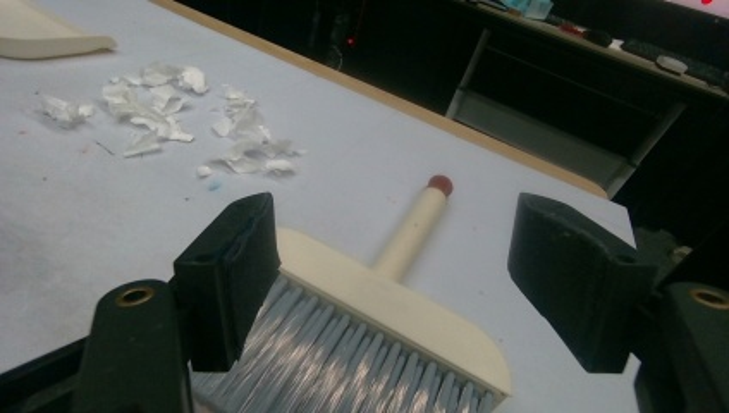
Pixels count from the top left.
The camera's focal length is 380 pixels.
the spot at pixel x=387, y=157 camera distance - 37.1 centimetres
range to the brush @ x=379, y=302 - 21.0 centimetres
3D distance between the spot at pixel x=465, y=90 and the spot at pixel x=387, y=157 - 139.1 centimetres
which farther the spot at pixel x=349, y=203 vs the spot at pixel x=465, y=90 - the spot at pixel x=465, y=90
the spot at pixel x=200, y=181 depth estimate - 27.1 centimetres
the spot at pixel x=520, y=97 z-depth - 153.9 centimetres
camera-to-spot at pixel x=466, y=365 distance - 19.2 centimetres
distance from camera to the spot at pixel x=367, y=164 - 34.9 centimetres
